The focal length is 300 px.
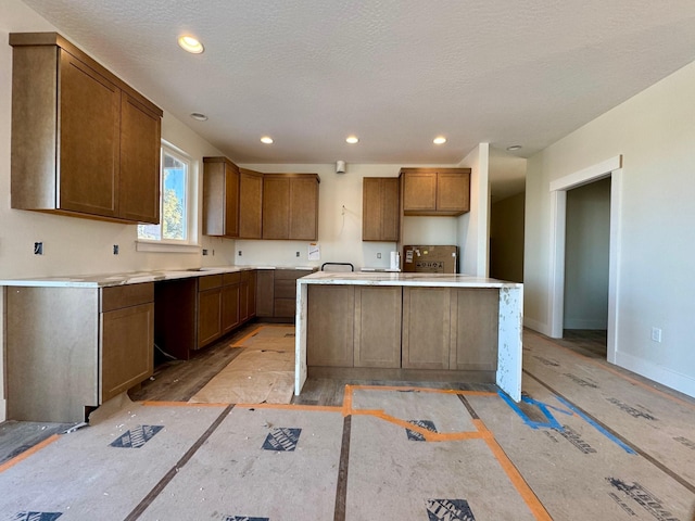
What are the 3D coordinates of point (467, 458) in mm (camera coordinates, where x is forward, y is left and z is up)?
(1604, -642, -1061)

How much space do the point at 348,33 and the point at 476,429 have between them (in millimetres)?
2780

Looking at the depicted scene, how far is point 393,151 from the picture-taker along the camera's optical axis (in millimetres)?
4535

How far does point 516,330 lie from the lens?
7.49 ft

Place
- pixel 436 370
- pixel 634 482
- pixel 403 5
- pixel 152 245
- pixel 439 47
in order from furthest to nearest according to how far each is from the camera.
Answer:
pixel 152 245, pixel 436 370, pixel 439 47, pixel 403 5, pixel 634 482

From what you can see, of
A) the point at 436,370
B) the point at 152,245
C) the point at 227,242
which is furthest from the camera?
the point at 227,242

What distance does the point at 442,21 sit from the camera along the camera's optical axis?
1.97 m

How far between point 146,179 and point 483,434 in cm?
326

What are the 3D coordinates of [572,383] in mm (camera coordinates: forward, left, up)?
(2604, -1959, -1071)

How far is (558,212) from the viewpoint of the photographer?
4062 mm

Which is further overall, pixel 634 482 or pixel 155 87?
pixel 155 87

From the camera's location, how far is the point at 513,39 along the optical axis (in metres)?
2.12

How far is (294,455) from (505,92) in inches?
133

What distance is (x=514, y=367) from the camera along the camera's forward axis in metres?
2.31

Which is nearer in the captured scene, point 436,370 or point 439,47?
point 439,47

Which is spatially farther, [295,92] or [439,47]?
[295,92]

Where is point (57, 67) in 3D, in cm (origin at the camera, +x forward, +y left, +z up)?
(186, 181, 120)

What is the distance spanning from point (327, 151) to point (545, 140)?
3.03 meters

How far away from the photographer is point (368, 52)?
228 cm

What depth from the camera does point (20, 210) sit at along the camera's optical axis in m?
1.92

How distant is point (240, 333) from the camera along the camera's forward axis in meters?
4.17

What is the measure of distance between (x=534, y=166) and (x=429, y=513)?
4895mm

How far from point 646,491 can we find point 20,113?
4.00 metres
